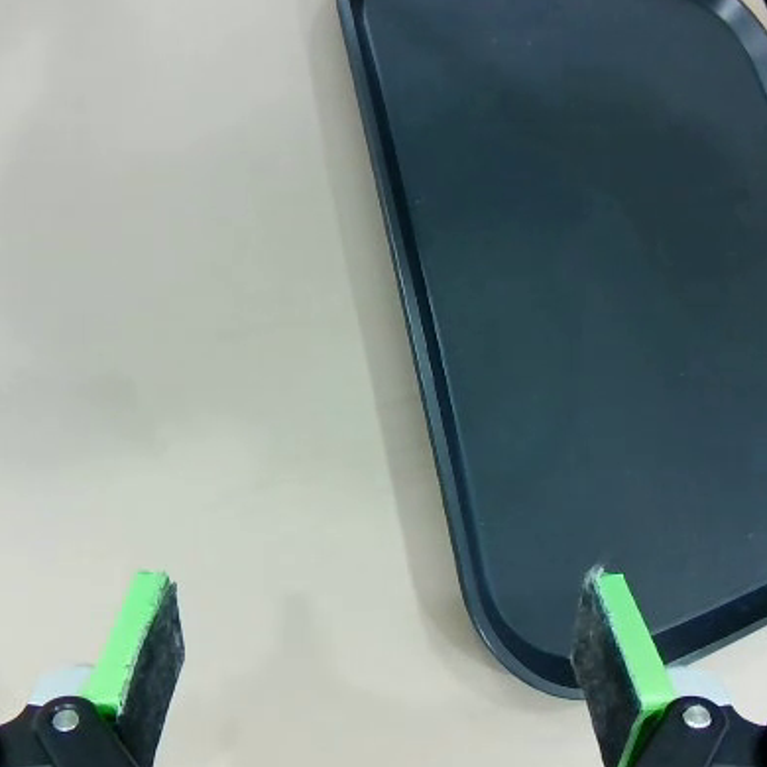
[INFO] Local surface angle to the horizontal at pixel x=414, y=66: 0°
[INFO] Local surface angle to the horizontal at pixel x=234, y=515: 0°
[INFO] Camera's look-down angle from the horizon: 71°
